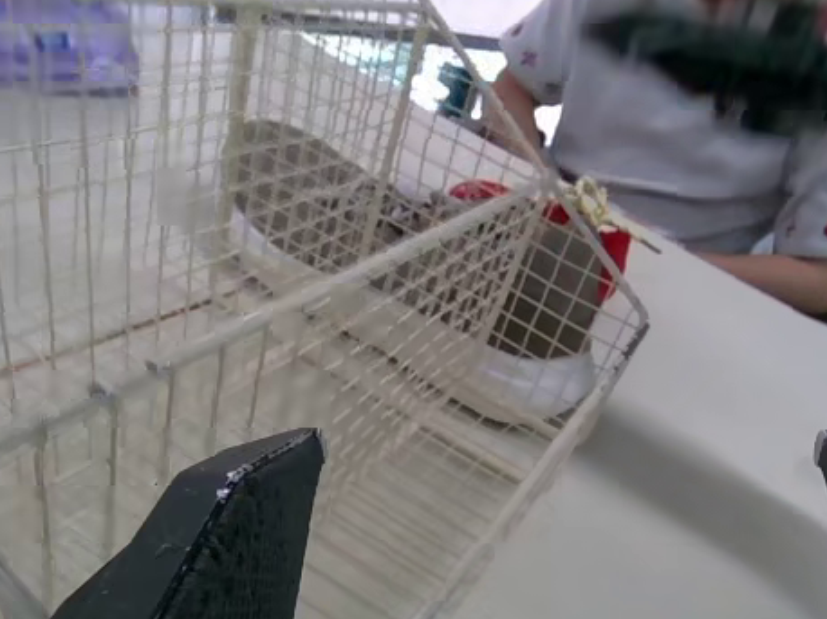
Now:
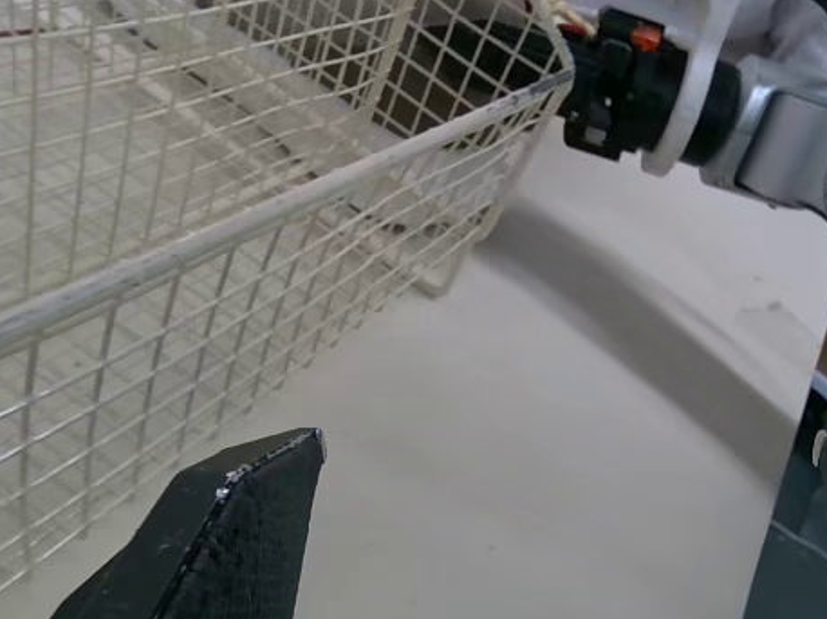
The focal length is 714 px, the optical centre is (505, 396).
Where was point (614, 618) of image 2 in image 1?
out of view
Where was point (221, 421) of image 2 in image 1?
out of view
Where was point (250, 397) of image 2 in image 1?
[410, 616]
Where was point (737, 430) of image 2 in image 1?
[814, 579]
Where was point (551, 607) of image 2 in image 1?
out of view
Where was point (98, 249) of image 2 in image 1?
hidden
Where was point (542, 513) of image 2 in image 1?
out of view
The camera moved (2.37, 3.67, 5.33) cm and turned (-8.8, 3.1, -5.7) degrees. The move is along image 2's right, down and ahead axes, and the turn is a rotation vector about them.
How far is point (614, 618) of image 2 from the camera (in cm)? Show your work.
Match in image 1: out of view, so can't triangulate
Depth ≈ 23.4 cm
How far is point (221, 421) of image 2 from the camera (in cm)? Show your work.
Match in image 1: out of view, so can't triangulate
Depth ≈ 21.5 cm
